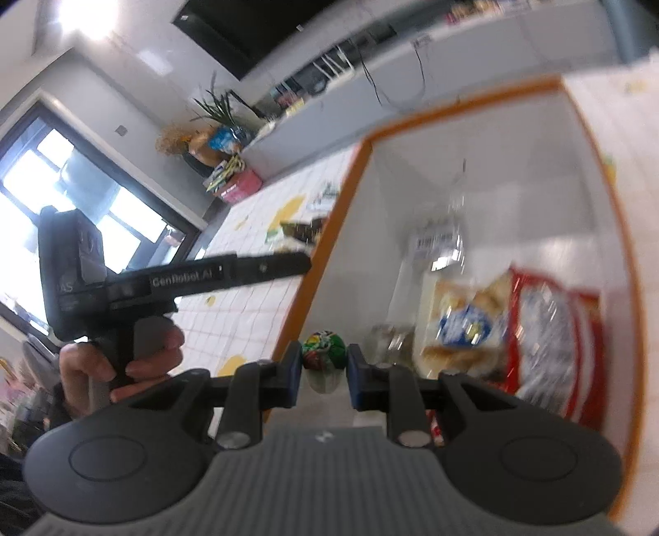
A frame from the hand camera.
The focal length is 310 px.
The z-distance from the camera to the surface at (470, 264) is 26.7 cm.
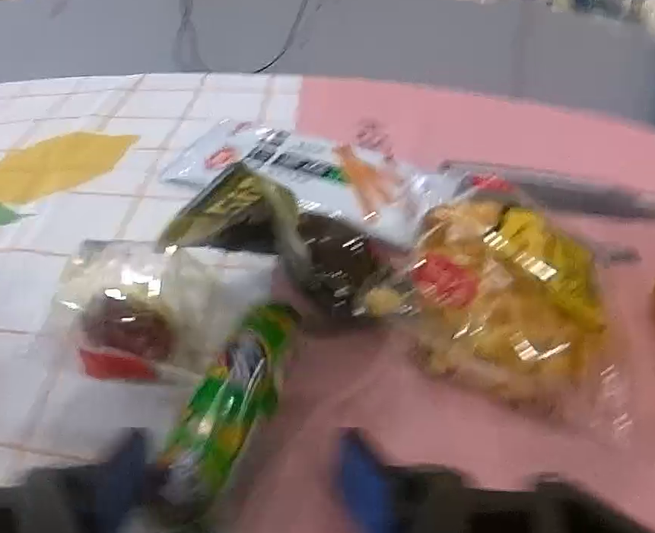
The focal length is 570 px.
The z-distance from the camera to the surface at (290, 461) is 16.1 cm.
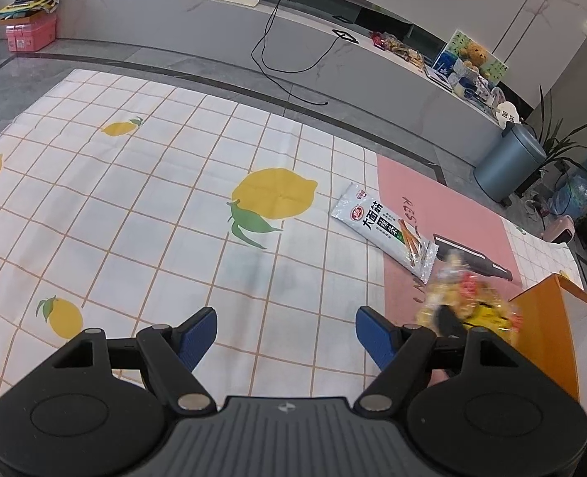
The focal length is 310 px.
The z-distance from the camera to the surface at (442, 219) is 42.0 cm.
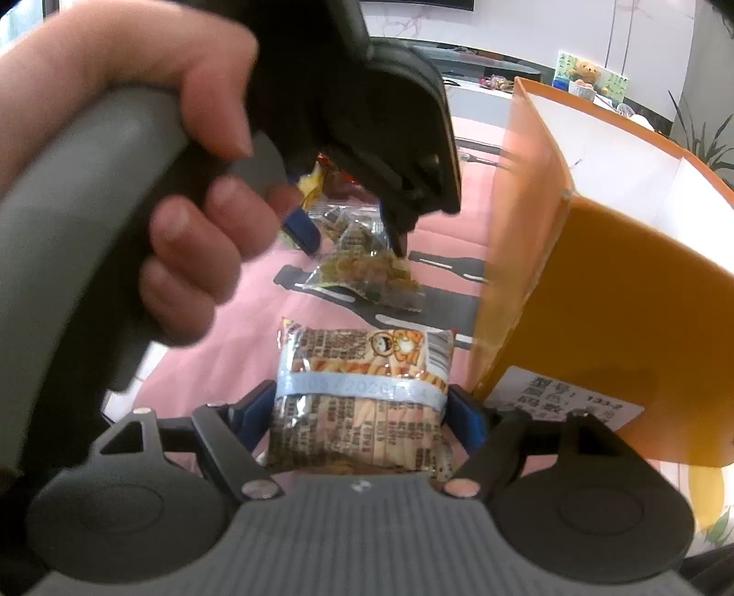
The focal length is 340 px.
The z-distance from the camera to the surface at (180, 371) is 16.7 cm.
